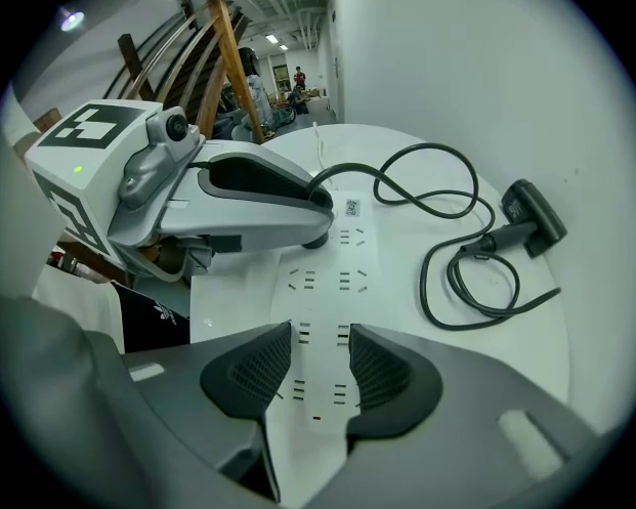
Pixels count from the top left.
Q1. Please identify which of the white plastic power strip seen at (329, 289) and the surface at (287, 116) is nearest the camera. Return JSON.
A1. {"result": "white plastic power strip seen at (329, 289)"}

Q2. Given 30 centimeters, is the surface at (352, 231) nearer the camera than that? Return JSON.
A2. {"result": true}

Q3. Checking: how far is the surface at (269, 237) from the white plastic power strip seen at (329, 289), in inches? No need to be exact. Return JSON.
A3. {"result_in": 2}

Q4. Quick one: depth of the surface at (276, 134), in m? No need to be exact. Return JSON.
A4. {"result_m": 2.37}

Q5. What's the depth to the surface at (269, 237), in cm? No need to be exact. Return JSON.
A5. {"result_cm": 10}

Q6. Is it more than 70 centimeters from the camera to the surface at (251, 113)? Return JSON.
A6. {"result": true}

